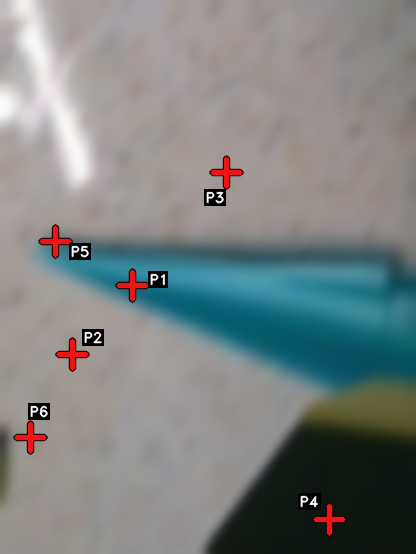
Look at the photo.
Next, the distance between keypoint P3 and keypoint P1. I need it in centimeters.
about 4.7 cm
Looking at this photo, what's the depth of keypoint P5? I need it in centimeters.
about 22.9 cm
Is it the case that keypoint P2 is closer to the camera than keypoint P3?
no
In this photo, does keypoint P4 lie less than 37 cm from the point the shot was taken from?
yes
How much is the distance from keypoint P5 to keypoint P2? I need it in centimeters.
about 4.4 cm
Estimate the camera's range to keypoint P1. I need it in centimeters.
about 23.3 cm
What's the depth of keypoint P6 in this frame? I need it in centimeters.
about 28.6 cm
